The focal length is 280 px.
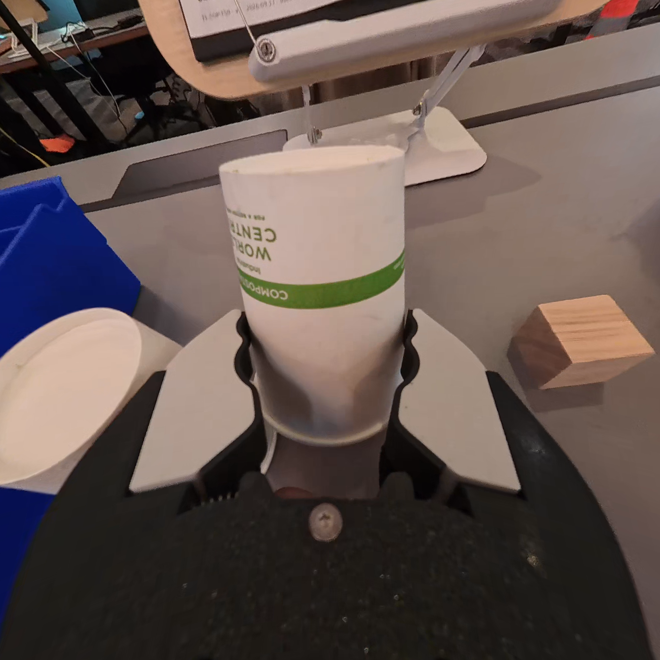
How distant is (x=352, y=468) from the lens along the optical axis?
165 mm

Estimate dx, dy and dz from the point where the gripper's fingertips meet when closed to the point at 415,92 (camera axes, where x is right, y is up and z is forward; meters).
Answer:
(0.129, 0.348, 0.273)

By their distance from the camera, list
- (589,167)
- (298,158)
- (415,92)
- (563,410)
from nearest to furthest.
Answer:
(298,158) < (563,410) < (589,167) < (415,92)

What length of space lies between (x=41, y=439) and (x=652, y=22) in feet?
12.433

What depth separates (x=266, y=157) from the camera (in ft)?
0.302

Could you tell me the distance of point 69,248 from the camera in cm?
19.9

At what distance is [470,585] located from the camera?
0.138 feet

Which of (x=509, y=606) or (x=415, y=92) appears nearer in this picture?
(x=509, y=606)

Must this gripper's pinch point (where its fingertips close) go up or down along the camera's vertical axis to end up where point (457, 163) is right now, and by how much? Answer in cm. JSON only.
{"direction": "up", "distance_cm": 17.2}

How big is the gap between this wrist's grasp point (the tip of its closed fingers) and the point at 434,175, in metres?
0.247

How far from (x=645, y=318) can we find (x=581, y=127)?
258 millimetres

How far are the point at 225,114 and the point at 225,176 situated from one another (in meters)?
2.067

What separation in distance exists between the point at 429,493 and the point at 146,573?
5.8cm

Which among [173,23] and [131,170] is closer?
[173,23]

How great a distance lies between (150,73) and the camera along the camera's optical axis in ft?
6.056

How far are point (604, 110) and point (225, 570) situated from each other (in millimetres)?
520

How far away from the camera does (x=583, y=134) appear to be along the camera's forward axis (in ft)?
0.989

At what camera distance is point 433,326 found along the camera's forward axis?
0.109 m

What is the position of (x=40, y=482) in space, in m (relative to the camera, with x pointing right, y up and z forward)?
(-0.084, -0.044, 0.080)

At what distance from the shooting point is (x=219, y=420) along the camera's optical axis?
72 millimetres

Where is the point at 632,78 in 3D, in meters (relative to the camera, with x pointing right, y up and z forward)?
(0.377, 0.314, 0.345)

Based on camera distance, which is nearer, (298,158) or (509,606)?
(509,606)

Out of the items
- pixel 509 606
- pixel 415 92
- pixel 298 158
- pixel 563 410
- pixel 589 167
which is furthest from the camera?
pixel 415 92

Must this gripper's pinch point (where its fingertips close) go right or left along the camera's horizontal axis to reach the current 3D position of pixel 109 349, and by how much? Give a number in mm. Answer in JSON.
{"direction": "left", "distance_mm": 77}

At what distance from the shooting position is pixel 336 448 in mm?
173

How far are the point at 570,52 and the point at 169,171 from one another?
2.018ft

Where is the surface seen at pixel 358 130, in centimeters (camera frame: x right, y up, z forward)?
(3.8, 26.7, 36.9)
